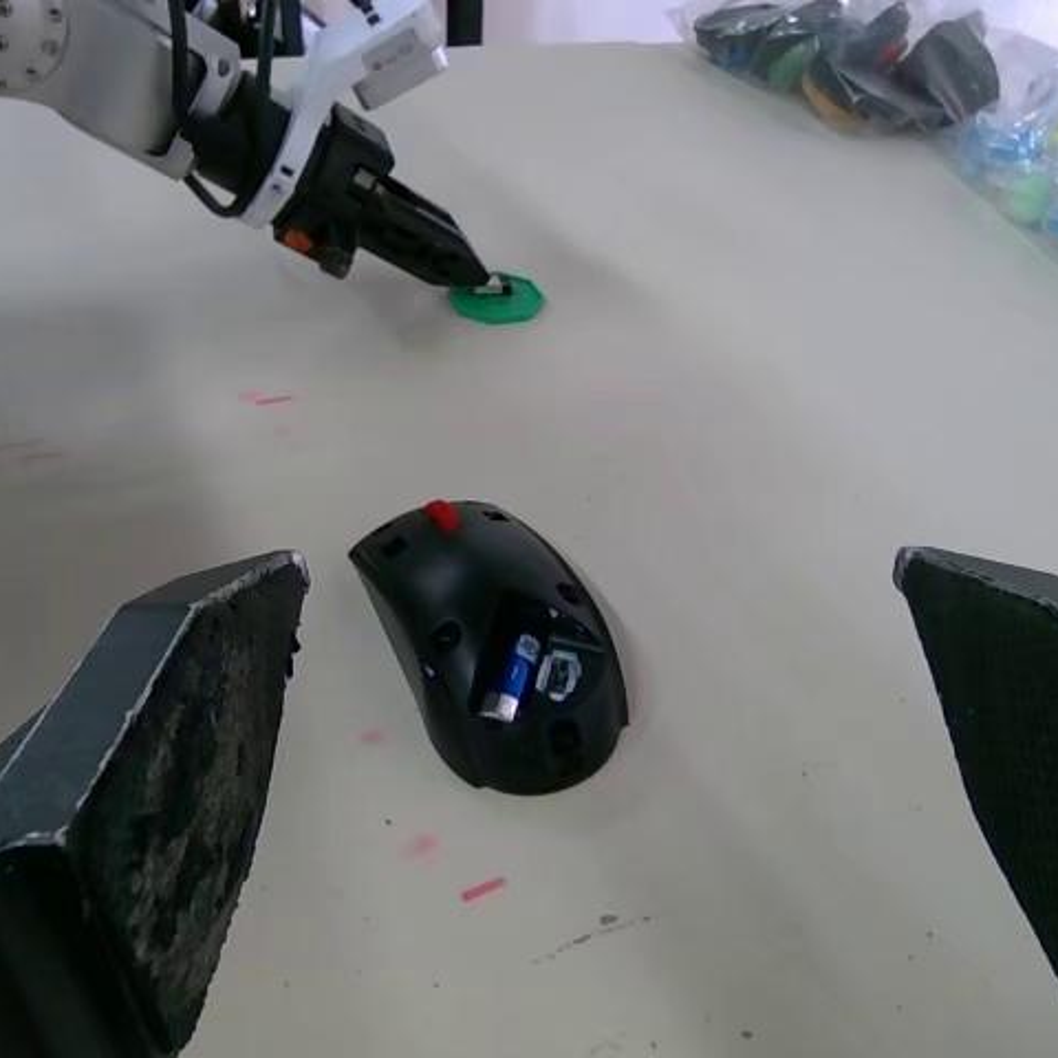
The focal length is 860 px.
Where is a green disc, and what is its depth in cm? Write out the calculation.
Pixel: (499, 307)
Edge pixels: (453, 304), (543, 294)
Size in the image = √((543 − 453)² + (304 − 294)²) = 91 px
True size ≈ 4.6 cm
Depth = focal length × true size / size in the image = 860 × 4.6 / 91 = 43.5 cm
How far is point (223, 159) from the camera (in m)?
0.34
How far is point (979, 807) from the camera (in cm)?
8.6
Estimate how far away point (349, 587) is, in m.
0.29
